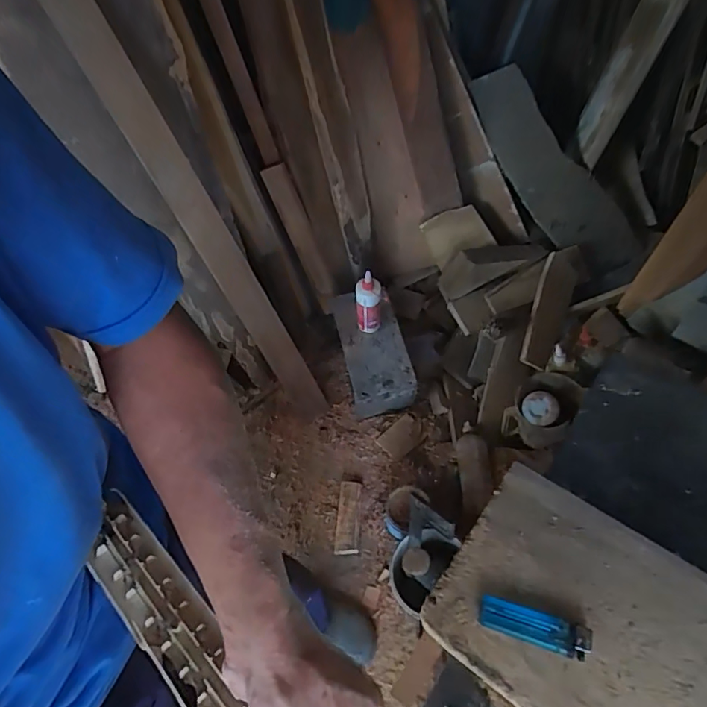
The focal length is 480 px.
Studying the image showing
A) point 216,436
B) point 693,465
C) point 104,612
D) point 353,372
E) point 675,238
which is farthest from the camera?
point 353,372

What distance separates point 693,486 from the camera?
17.51 inches

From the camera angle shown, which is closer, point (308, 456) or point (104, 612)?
point (104, 612)

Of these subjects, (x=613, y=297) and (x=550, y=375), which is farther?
(x=613, y=297)

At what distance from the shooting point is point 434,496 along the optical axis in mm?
1356

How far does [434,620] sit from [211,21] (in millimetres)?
1765

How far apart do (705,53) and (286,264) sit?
1393 millimetres

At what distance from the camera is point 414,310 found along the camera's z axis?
5.657ft

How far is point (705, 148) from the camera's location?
1.445m

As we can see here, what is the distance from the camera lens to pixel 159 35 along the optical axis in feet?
3.673

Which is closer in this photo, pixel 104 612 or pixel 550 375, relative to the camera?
pixel 104 612

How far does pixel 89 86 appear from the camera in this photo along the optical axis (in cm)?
105.7

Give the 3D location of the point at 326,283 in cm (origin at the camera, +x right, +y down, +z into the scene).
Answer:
(-10.2, -26.0, 178.0)

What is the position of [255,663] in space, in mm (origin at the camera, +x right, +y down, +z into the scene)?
(-54, 171, 263)

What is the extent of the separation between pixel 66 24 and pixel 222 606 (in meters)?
1.211

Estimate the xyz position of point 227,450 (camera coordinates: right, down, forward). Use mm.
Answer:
(-82, 63, 309)

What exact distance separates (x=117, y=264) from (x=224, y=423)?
11.8cm

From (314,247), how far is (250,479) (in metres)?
1.493

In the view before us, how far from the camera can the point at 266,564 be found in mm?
282

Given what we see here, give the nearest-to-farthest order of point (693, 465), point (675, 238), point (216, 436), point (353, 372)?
1. point (216, 436)
2. point (693, 465)
3. point (675, 238)
4. point (353, 372)

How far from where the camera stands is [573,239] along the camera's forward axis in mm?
1602

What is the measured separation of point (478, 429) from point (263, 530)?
1135mm

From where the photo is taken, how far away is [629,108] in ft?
4.762
